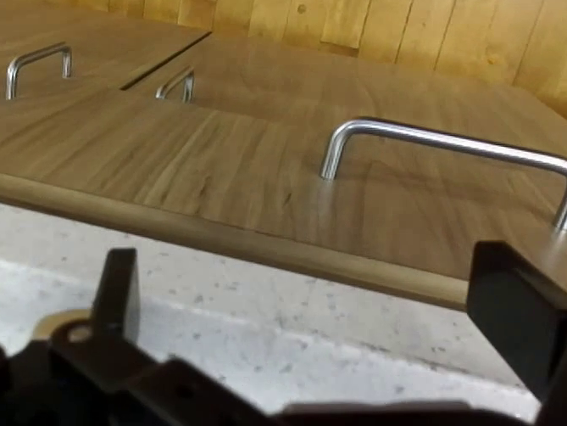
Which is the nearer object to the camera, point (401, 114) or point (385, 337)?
point (385, 337)

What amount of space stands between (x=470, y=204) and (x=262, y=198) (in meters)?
0.102

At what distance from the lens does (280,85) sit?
0.640 metres

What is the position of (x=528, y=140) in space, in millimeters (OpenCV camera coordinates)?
(223, -68, 614)

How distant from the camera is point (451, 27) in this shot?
3.142 ft

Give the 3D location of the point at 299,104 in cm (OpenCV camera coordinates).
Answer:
(1.4, -10.0, 57.7)

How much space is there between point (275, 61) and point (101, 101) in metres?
0.456

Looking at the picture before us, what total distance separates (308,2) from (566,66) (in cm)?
38.5

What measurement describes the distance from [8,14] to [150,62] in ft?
0.807

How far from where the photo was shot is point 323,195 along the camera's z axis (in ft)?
0.887

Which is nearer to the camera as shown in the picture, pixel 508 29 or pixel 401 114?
pixel 401 114

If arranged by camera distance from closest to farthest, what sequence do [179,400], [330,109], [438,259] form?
[179,400]
[438,259]
[330,109]

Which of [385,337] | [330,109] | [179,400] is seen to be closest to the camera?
[179,400]

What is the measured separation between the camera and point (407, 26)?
3.147 feet

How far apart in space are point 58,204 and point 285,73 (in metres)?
0.511

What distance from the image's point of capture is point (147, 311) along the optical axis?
0.591 ft

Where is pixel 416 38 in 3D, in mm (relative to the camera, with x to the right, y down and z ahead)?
(196, -262, 965)

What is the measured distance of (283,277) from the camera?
8.13 inches

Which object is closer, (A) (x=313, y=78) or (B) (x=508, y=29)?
(A) (x=313, y=78)

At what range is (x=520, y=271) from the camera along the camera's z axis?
0.482ft

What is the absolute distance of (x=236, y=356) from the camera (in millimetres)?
183

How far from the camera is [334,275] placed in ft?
0.735

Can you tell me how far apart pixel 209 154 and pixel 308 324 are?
0.124 meters
